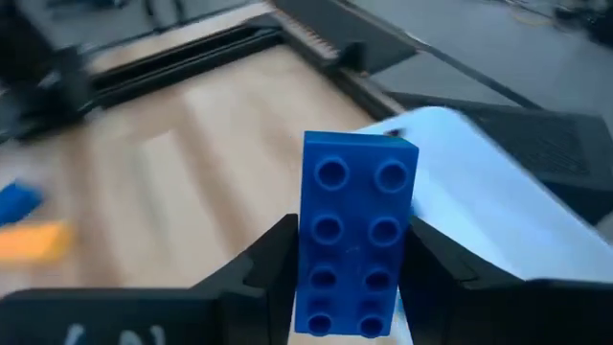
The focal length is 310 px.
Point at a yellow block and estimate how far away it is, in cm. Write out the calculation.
Location: (33, 243)
Opposite edges: (35, 226), (36, 263)
Size in the image = √((36 - 35)² + (263 - 226)²) = 37 px
True size ≈ 3.5 cm
Depth = focal length · true size / size in the image = 310 · 3.5 / 37 = 29.3 cm
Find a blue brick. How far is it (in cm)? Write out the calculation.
Location: (358, 166)
Opposite edges: (299, 232), (403, 238)
Size in the image = √((403 - 299)² + (238 - 232)²) = 104 px
True size ≈ 2.9 cm
Depth = focal length · true size / size in the image = 310 · 2.9 / 104 = 8.6 cm
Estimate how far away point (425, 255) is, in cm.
7.4
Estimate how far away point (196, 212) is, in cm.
32.2
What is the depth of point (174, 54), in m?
0.49
